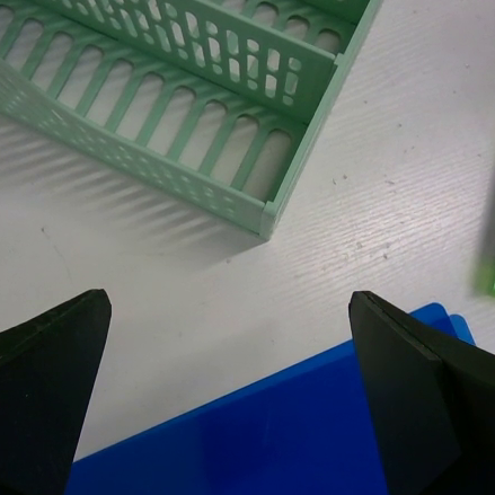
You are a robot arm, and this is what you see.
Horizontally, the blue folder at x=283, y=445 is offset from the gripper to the right.
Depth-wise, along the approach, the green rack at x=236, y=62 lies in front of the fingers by 0.169 m.
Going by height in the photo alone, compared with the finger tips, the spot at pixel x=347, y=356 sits lower.
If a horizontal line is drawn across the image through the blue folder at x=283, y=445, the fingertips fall above it.
